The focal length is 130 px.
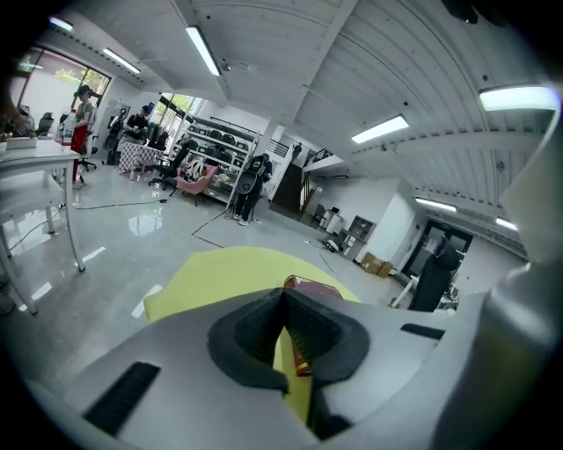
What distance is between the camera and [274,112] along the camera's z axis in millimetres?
2863

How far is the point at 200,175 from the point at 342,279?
334.5 cm

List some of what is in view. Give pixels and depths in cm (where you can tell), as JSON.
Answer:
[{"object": "white table", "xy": [34, 158]}, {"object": "book", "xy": [310, 286], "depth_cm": 31.7}]

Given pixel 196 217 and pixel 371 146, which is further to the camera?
pixel 371 146

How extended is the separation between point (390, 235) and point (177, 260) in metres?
4.759

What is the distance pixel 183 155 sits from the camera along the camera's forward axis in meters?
2.298

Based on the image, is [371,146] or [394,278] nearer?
[371,146]

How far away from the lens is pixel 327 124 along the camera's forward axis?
2569 millimetres

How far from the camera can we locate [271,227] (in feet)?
10.488

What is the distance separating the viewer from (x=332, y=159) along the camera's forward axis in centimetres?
433.2

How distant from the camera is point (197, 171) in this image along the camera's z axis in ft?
7.302

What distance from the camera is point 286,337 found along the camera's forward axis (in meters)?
0.200

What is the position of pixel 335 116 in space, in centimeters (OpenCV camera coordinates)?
(112.2, -221.3, 216.2)

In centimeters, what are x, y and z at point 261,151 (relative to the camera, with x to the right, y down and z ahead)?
(-48.7, -187.6, 315.0)

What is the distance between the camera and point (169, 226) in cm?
138.7

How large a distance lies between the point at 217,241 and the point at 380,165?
4.189 metres

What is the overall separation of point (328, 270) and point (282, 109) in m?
3.816

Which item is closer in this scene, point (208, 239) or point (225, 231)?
point (208, 239)
